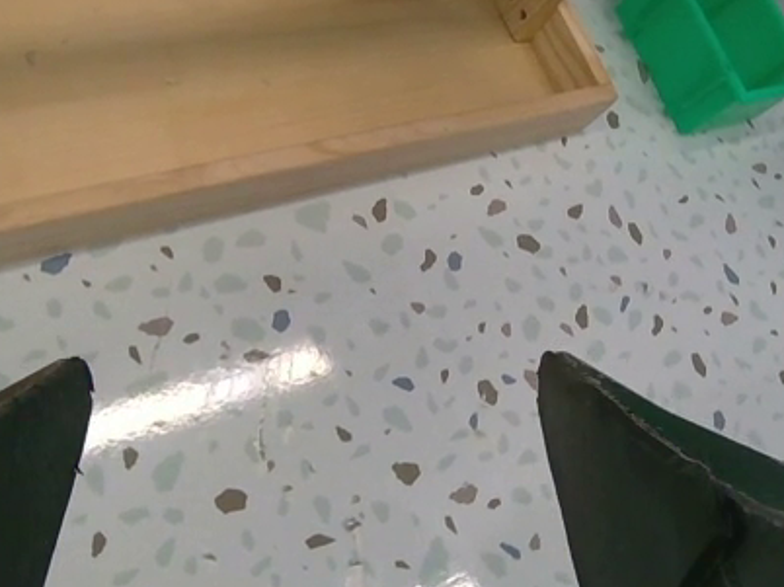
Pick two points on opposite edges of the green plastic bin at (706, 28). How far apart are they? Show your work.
Actual span ≈ 13.8 cm
Opposite edges: (647, 69), (772, 2)
Span in the image = √((772 - 647)² + (69 - 2)²) = 142 px
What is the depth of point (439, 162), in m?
0.598
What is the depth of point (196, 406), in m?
0.464
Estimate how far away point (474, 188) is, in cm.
60.6
